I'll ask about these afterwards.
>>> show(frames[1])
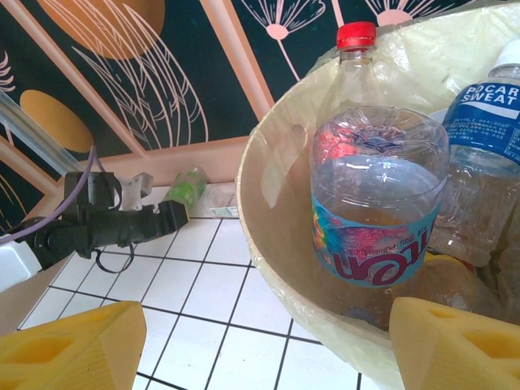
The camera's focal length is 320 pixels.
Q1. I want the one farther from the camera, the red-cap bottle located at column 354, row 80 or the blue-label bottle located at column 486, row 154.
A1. The red-cap bottle.

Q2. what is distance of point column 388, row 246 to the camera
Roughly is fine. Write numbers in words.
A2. One hundred sixty-four millimetres.

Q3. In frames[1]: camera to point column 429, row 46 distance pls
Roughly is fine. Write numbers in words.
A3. Two hundred seventy millimetres.

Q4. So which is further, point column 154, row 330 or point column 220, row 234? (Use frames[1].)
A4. Point column 220, row 234.

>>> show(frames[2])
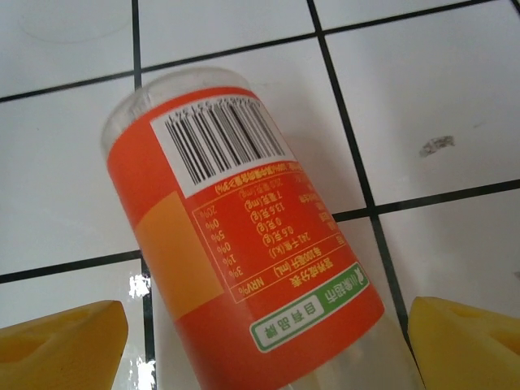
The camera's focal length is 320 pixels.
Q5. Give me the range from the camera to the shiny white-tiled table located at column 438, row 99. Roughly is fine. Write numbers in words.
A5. One hundred fifty millimetres.

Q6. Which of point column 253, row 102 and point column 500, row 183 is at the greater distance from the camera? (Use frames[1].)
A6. Point column 253, row 102.

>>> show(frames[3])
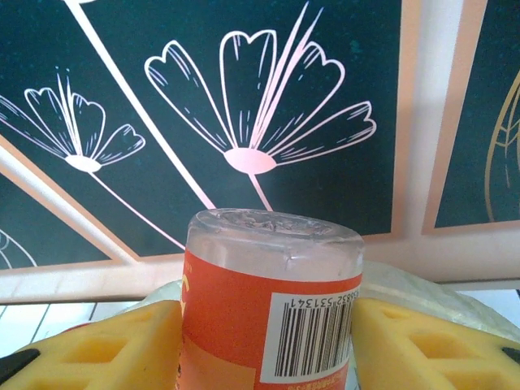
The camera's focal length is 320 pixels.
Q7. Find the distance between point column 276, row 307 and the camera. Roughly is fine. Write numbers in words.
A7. Eighty-one millimetres.

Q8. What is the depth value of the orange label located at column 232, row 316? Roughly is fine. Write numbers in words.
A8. Eighty-three millimetres.

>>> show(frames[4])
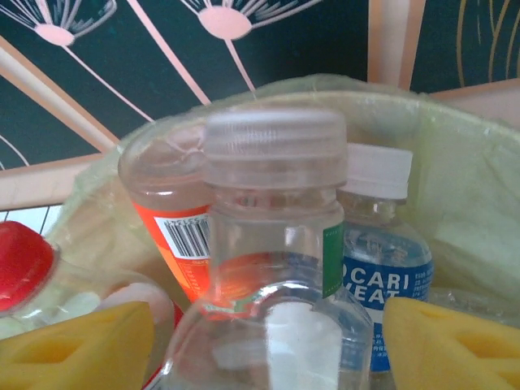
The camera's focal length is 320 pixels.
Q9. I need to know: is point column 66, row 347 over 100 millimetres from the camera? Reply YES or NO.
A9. NO.

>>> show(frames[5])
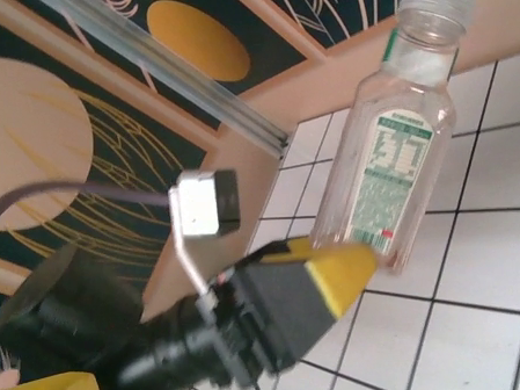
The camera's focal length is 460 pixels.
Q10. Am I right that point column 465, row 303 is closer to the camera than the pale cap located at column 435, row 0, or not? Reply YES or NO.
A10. NO.

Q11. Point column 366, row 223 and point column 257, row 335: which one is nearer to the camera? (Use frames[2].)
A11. Point column 257, row 335.

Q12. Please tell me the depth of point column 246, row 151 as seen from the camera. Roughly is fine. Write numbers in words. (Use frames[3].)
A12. Two hundred sixty-one millimetres.

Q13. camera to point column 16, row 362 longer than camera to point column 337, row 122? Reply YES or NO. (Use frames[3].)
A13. NO.

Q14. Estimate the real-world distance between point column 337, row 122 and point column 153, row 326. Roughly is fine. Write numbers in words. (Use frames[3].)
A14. One hundred ninety-nine millimetres.

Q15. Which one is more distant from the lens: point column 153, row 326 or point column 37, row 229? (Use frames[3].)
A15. Point column 37, row 229.

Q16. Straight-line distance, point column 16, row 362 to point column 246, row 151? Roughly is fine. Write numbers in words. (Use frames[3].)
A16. Two hundred sixteen millimetres.

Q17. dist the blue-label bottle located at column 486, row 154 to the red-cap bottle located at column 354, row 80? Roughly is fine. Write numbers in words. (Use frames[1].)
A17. One hundred twenty-three millimetres.

